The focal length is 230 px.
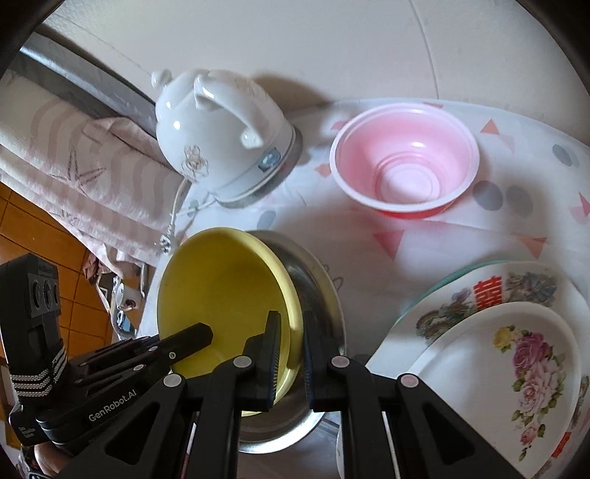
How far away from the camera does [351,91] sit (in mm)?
233

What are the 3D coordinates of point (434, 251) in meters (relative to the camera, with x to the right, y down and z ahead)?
(0.108, -0.003, 0.146)

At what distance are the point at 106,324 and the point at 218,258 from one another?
9.357 feet

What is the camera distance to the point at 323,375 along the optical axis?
2.90 inches

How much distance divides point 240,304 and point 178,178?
43.8 cm

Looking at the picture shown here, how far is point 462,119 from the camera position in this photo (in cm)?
15.9

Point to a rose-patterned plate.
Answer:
[516,369]

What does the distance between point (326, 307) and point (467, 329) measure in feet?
0.279

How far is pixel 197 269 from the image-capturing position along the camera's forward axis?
15.6cm

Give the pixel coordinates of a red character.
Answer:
(489, 291)

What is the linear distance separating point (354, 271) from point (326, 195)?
8.4cm

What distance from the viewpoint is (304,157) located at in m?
0.254

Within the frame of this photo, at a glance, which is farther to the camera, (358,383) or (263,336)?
(263,336)

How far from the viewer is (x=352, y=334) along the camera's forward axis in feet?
0.518

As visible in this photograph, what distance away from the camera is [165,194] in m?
0.443

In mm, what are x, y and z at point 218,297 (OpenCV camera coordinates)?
(-56, 32, 168)

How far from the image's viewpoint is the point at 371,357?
0.114m

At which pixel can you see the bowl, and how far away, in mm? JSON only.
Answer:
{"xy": [221, 291], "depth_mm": 167}

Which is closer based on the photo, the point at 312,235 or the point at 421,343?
the point at 421,343

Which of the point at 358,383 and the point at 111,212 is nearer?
the point at 358,383
